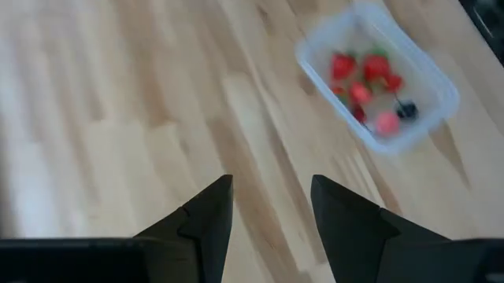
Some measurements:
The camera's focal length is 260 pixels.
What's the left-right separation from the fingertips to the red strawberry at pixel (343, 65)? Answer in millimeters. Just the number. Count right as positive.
107

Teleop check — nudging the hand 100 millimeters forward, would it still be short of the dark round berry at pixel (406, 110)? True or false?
True

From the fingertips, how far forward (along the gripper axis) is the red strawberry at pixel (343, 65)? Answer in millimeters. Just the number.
253

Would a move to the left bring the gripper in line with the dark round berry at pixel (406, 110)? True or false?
False

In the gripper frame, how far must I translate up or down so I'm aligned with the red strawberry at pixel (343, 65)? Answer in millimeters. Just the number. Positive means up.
38

